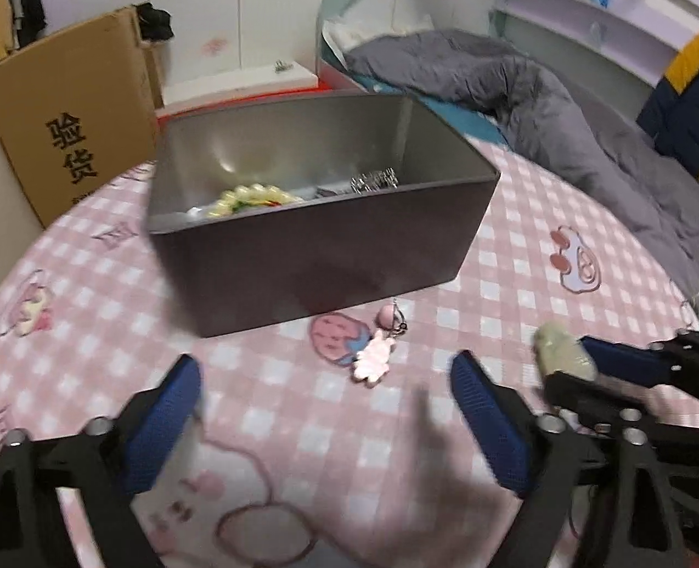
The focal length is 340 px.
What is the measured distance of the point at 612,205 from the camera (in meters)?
0.522

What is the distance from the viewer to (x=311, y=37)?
51.33 inches

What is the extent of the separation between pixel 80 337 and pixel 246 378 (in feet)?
0.315

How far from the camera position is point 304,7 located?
1165 mm

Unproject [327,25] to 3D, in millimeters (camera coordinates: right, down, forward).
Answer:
(-81, -1189, 1234)

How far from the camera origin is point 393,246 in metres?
0.139

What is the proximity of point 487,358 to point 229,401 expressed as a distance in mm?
120

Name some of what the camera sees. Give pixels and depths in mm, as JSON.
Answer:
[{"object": "rumpled grey duvet", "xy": [569, 106], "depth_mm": 695}, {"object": "tall cardboard box", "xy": [70, 128], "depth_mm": 589}]

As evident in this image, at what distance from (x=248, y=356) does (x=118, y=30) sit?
0.856 meters

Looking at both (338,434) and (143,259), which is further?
(143,259)

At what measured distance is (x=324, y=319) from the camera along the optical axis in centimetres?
16.0

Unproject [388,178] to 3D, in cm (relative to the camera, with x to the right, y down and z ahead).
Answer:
(2.6, -6.9, 21.7)

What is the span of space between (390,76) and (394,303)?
1.218 meters

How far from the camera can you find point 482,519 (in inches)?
4.17

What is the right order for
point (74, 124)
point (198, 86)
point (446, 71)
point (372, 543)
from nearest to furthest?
point (372, 543), point (74, 124), point (446, 71), point (198, 86)

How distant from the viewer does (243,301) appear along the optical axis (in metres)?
0.135

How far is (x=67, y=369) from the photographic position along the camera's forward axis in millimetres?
123

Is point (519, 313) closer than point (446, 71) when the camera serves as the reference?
Yes
